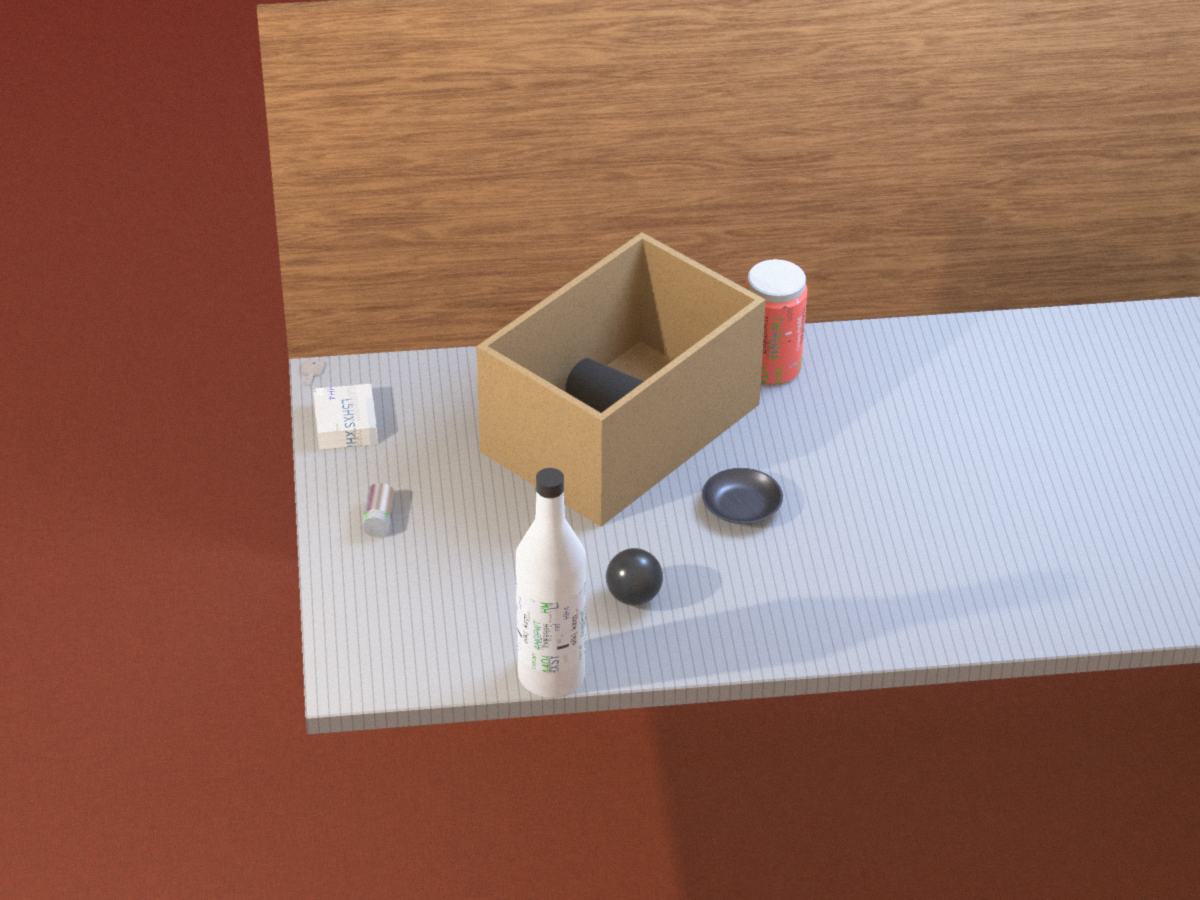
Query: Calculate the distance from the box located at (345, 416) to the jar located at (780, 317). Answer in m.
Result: Roughly 0.55 m.
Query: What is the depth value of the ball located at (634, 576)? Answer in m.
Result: Roughly 3.17 m.
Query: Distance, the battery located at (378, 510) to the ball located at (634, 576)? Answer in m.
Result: Roughly 0.33 m.
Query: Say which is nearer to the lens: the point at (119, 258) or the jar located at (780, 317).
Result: The jar located at (780, 317).
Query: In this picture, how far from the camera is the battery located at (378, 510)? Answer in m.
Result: Roughly 3.28 m.
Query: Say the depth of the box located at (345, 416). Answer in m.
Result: Roughly 3.41 m.
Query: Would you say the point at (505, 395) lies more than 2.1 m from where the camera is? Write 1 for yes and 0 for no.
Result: 1
